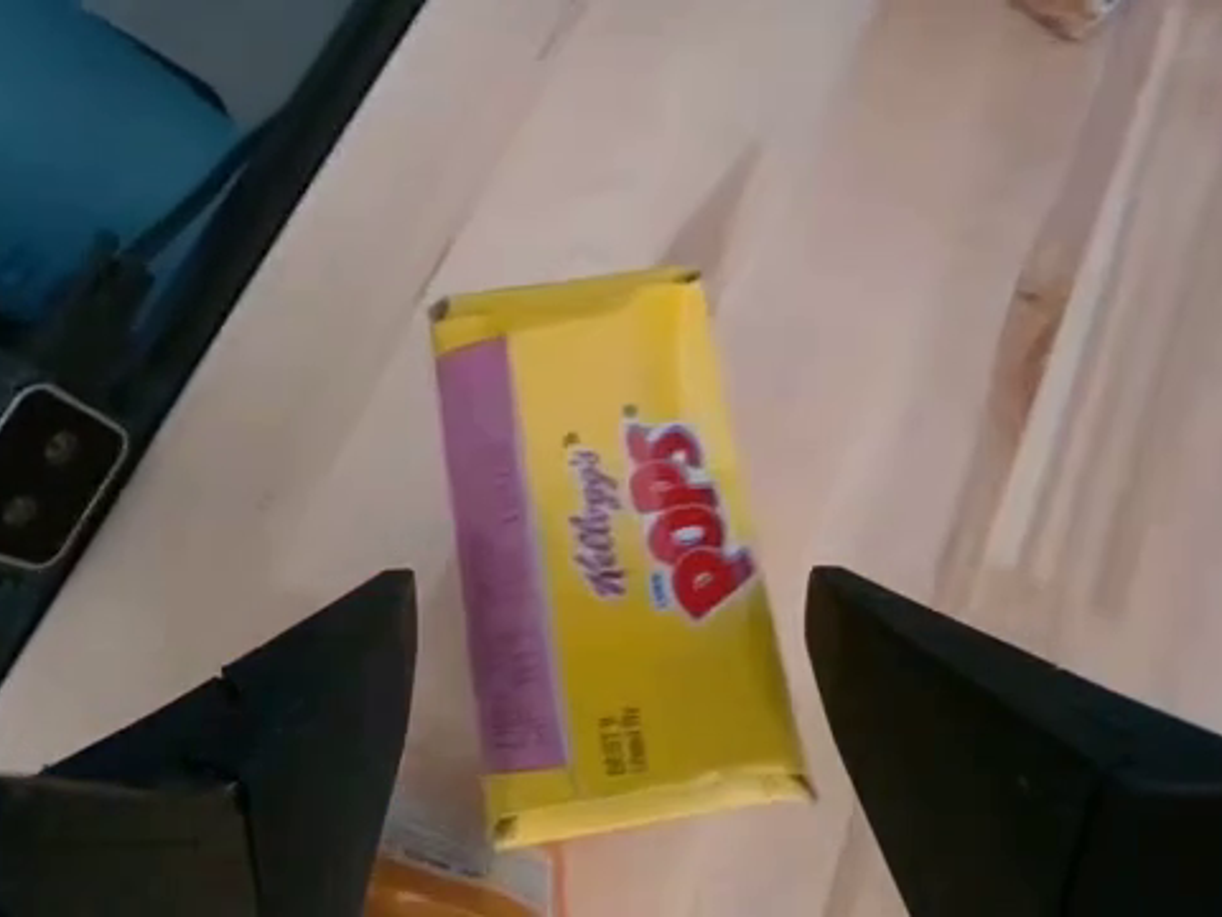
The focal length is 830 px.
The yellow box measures 37mm across.
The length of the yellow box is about 68mm.
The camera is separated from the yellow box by 99mm.
